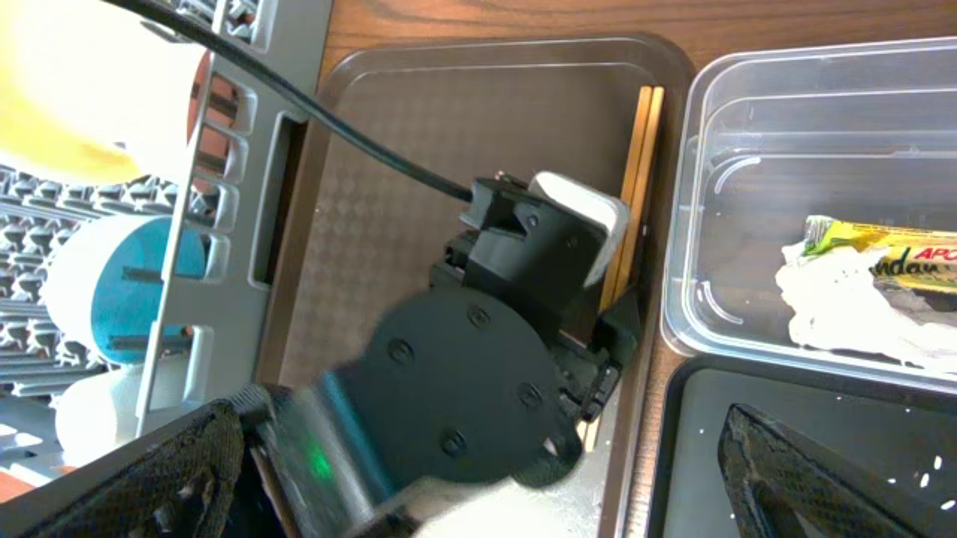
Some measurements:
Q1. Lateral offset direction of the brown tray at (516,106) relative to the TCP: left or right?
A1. right

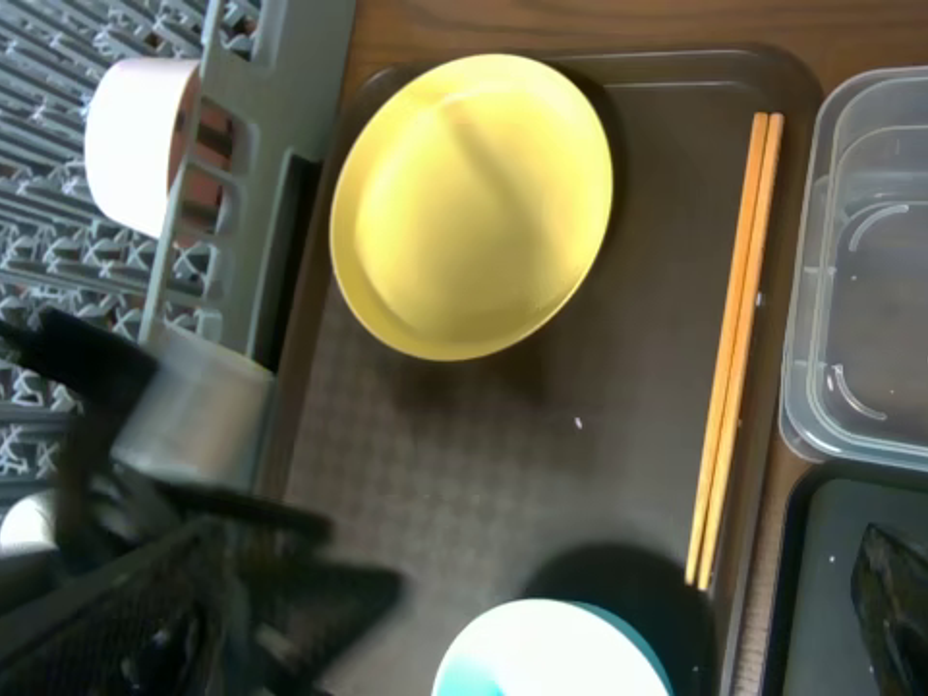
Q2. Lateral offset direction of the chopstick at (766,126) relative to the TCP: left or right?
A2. right

